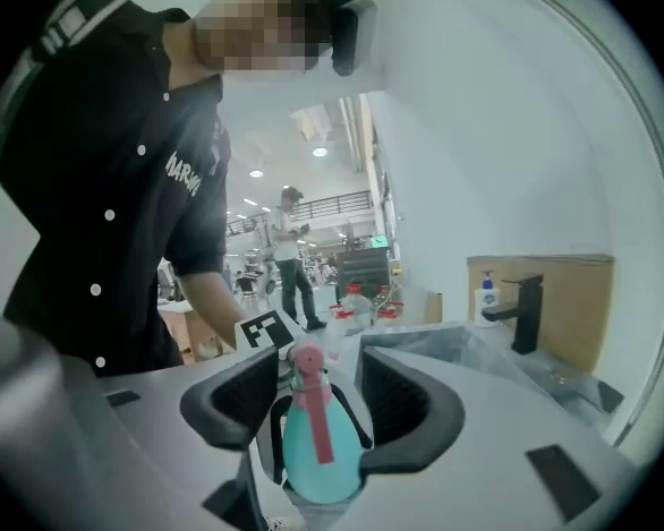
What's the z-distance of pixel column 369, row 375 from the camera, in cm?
Its depth is about 9.1 cm.
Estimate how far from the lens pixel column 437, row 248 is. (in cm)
The depth is 100.7 cm.
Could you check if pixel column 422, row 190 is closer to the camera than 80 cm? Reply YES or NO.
NO
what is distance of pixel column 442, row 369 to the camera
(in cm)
That's 6.9 cm.
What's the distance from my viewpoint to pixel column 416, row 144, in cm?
The camera is 90.7 cm from pixel column 416, row 144.
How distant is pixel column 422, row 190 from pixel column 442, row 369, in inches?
Around 50.3 in, point to point.
